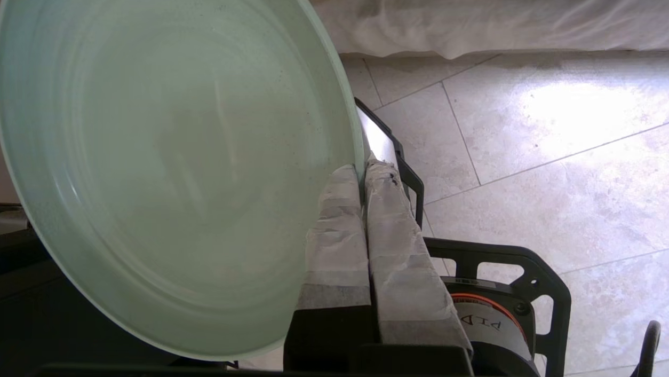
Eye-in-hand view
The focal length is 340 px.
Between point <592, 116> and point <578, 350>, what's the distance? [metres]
0.746
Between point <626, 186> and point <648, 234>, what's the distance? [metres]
0.151
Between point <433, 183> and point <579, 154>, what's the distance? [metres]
0.416
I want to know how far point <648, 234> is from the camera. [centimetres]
97.3
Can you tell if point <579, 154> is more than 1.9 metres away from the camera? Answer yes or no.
No
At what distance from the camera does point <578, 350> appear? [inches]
43.8
